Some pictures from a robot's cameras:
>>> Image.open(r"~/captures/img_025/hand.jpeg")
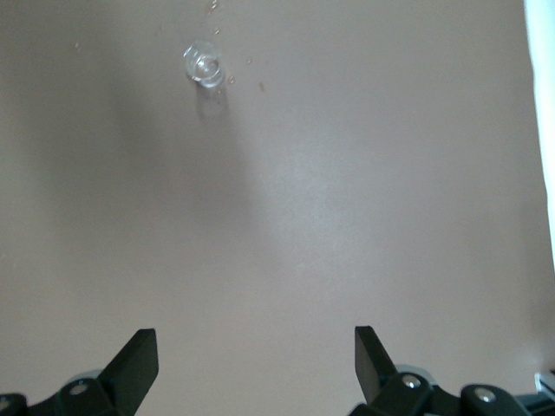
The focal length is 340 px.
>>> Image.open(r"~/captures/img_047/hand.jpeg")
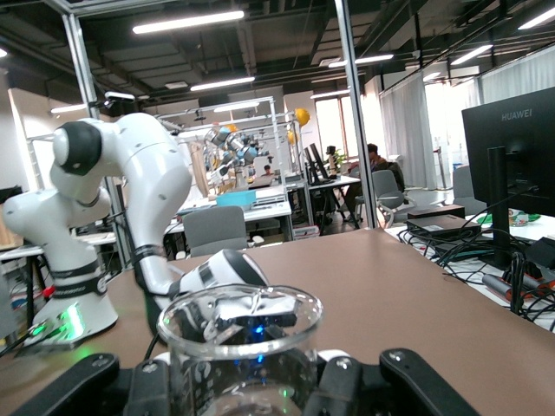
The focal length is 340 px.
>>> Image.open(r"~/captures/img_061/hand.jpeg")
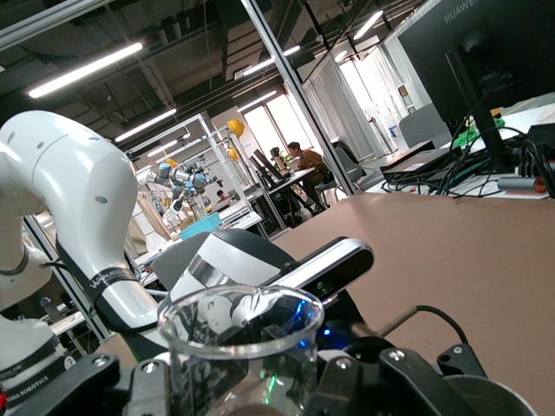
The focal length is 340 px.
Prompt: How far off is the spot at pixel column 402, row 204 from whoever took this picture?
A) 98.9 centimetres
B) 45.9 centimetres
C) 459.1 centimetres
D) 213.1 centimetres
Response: A)

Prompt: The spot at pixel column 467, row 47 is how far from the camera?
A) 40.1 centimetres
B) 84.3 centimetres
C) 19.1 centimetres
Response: B)

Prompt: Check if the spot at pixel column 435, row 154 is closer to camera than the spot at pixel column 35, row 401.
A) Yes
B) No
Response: B)

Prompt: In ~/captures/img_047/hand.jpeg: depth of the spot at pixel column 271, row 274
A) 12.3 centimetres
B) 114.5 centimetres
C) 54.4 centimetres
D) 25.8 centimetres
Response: B)

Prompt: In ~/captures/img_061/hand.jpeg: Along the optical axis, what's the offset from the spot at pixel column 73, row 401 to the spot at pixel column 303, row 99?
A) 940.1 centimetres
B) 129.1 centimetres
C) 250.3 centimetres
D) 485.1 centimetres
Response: B)

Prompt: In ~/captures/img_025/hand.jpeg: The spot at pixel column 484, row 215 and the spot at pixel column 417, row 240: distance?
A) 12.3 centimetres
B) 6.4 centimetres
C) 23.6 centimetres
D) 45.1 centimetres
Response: A)

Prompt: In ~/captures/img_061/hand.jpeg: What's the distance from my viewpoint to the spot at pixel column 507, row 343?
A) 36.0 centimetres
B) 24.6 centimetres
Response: A)

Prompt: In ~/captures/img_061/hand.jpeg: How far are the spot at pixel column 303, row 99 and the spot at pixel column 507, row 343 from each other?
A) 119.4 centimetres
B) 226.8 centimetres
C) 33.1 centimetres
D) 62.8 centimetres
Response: A)

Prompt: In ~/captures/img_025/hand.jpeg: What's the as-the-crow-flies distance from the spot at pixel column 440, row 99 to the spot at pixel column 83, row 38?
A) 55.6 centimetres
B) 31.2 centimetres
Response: A)

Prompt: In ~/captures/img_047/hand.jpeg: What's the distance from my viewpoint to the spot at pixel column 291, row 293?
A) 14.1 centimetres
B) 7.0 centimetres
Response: A)

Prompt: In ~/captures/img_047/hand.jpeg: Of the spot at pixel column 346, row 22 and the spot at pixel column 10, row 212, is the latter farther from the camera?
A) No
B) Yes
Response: A)

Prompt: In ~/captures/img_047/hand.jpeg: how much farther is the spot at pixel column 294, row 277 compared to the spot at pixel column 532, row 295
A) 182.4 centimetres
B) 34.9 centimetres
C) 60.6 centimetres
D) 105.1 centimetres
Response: B)

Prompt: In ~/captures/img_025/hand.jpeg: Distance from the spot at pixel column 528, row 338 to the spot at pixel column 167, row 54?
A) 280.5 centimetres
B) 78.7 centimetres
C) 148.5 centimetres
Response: B)

